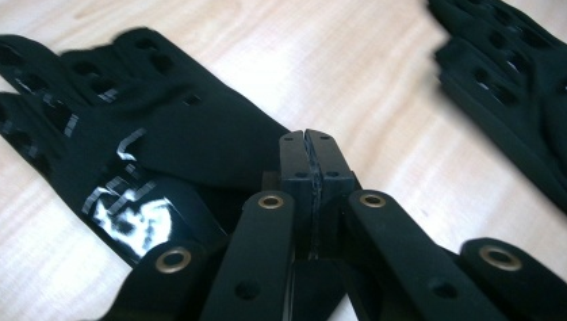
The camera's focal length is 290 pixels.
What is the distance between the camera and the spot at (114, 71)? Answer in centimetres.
16.5 centimetres
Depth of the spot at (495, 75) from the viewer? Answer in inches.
6.9 inches
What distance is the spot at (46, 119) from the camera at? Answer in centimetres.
14.4 centimetres
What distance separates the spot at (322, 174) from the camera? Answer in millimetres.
86 millimetres
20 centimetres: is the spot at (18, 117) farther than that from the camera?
no
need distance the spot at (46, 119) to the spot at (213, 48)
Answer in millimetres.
98 millimetres
